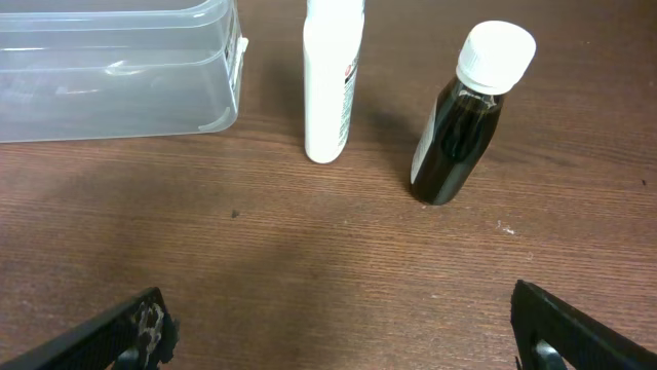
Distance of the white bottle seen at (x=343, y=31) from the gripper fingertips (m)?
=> 0.133 m.
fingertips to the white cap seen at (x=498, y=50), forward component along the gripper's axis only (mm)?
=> 89 mm.
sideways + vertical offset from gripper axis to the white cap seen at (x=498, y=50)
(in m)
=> Right: 0.077 m / up: 0.064 m.
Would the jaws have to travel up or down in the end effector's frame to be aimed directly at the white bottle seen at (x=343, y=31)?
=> Up.
